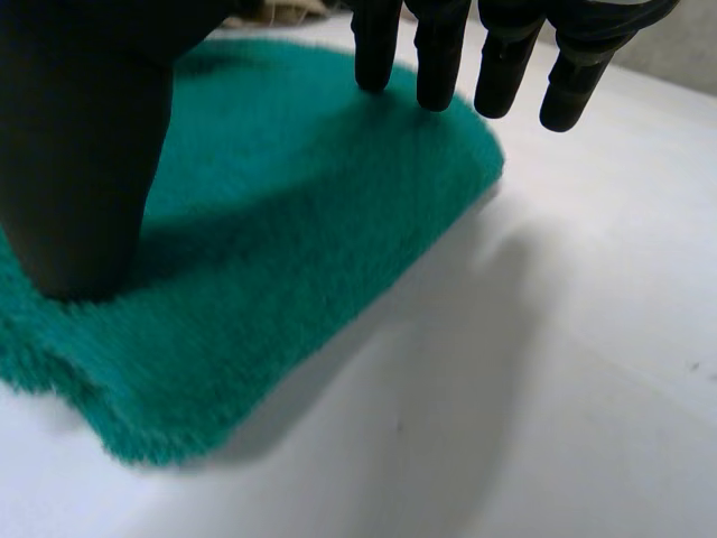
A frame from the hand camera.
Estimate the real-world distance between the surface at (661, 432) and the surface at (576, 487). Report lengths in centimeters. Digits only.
3.9
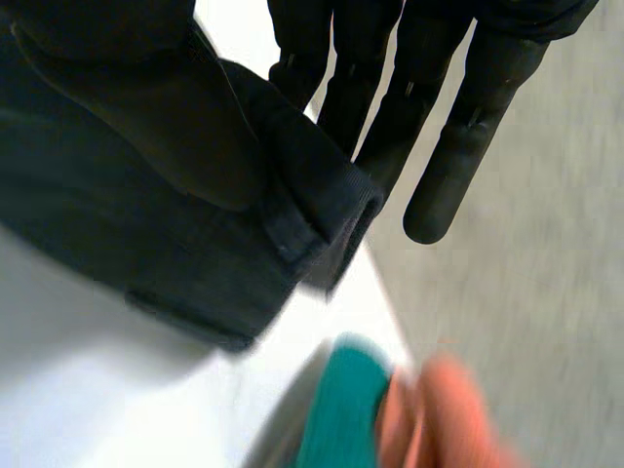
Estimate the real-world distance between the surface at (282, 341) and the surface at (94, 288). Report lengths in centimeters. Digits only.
17.3
